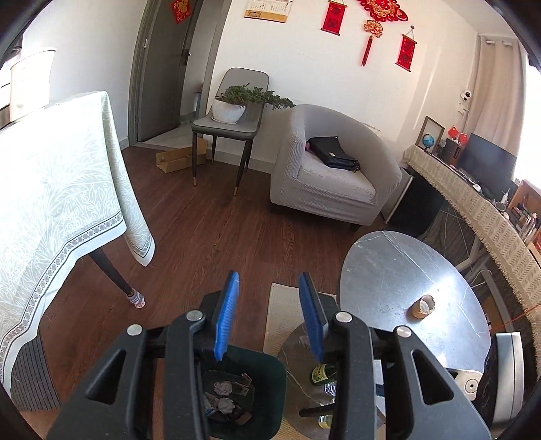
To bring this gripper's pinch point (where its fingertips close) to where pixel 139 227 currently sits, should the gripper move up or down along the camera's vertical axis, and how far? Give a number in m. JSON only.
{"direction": "up", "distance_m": 0.027}

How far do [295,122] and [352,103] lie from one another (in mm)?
690

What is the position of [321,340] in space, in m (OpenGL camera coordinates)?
(0.019, -0.043, -0.066)

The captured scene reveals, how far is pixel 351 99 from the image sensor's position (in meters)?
1.271

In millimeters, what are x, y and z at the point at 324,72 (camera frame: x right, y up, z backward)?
(406, 1106, -1179)

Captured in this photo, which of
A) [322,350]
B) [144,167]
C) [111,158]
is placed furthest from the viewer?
[144,167]

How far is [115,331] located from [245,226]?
839 millimetres

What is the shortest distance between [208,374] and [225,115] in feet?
4.312

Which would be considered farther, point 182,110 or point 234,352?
point 182,110

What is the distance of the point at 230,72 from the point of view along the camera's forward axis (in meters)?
1.220

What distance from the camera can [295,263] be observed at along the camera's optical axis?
1.009 metres

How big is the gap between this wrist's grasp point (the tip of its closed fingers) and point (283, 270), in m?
0.850

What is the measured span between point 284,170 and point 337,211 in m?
0.395

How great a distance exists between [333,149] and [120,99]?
1921 mm

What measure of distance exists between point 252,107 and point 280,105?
20.2 centimetres

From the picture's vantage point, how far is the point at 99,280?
0.648 metres

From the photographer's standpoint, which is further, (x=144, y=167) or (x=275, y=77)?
(x=144, y=167)

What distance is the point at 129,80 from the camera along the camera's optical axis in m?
1.264

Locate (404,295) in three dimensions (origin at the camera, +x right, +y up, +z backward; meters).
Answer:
(0.240, -0.127, -0.294)

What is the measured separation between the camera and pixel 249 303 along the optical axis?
2.577 ft

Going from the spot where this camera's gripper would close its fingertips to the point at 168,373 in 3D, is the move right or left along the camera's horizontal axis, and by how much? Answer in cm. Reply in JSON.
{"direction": "left", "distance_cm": 3.0}

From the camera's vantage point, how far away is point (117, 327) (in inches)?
21.21

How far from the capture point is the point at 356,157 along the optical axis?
1287mm

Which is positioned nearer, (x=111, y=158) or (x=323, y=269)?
(x=111, y=158)

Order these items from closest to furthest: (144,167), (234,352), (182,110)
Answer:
1. (234,352)
2. (144,167)
3. (182,110)

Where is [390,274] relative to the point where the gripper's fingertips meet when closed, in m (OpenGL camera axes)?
(0.226, -0.059, -0.200)

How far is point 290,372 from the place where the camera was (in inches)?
19.10
